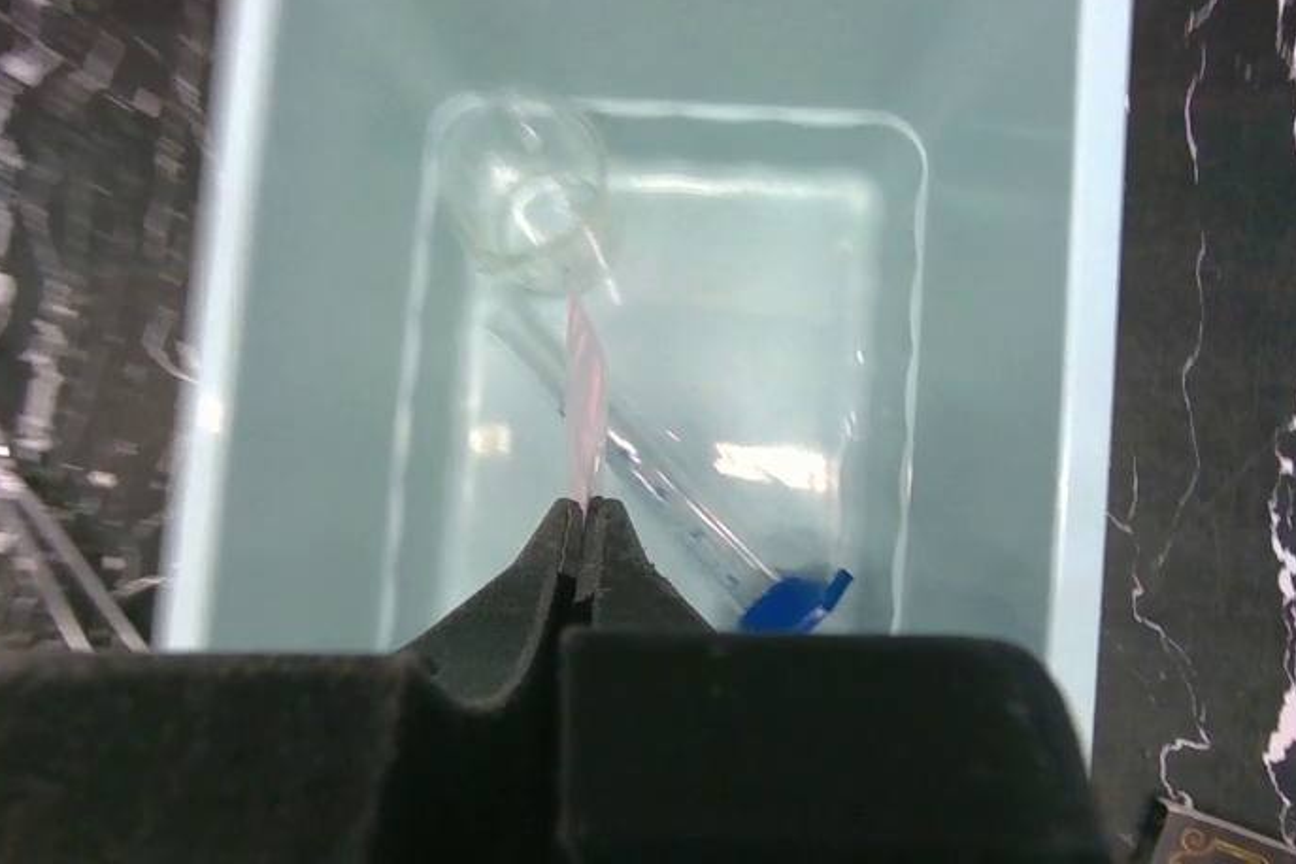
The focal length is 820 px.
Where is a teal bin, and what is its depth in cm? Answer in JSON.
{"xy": [857, 110], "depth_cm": 28.9}
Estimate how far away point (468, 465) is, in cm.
33.0
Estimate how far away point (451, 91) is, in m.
0.284
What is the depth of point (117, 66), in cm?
35.8
